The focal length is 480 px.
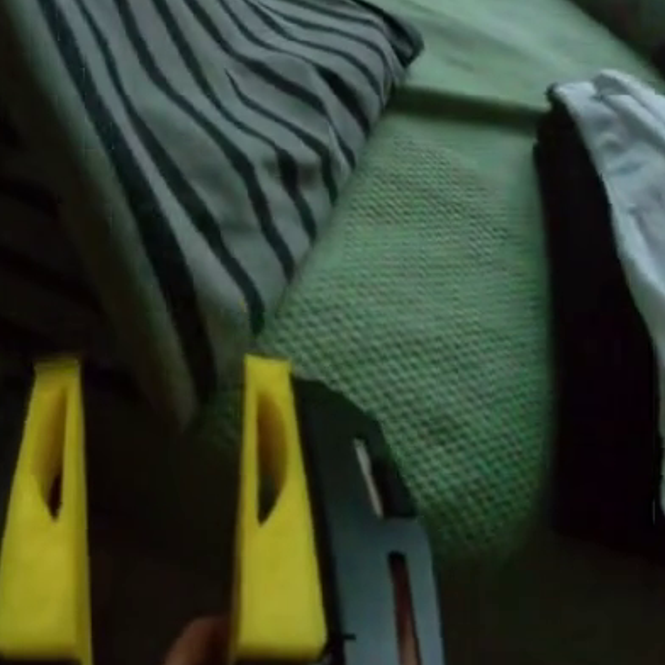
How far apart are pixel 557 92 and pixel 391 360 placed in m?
0.321

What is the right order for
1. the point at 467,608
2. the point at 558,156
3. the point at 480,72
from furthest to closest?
the point at 480,72
the point at 558,156
the point at 467,608

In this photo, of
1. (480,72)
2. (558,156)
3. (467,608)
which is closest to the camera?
(467,608)

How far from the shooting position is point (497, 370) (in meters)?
0.307

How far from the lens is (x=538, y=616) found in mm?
281

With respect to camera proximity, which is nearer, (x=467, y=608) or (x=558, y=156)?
(x=467, y=608)

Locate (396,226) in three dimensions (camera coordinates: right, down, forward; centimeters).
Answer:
(4.6, -7.3, 33.5)

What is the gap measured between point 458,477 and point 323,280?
0.445ft

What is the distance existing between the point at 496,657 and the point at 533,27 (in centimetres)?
93.9

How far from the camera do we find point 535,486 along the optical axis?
0.937ft

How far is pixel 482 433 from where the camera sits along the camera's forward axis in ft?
0.926

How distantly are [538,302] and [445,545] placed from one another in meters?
0.191

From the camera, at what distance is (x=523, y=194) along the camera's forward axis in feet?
1.349

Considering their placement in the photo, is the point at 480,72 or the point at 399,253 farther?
the point at 480,72

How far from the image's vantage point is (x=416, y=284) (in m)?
0.314

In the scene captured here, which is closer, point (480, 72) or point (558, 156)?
point (558, 156)

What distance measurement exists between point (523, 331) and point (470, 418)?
89 mm

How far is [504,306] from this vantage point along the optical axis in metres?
0.338

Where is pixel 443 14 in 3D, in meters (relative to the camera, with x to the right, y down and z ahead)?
(0.171, -0.406, 0.562)

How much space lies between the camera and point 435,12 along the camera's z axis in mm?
552

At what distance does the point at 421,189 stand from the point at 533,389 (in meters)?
0.163

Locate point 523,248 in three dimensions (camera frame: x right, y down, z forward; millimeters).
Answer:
(154, -66, 377)

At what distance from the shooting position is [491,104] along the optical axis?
44.4 centimetres
